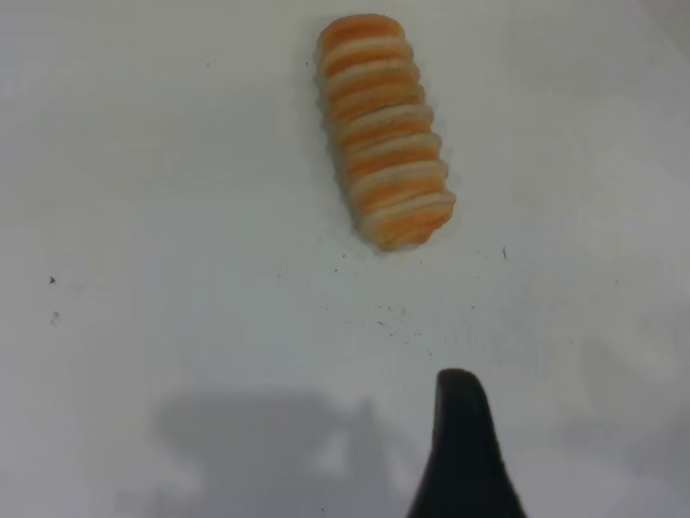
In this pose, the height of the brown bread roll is 1.6 inches.
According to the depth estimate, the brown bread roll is 15.0 inches from the camera.
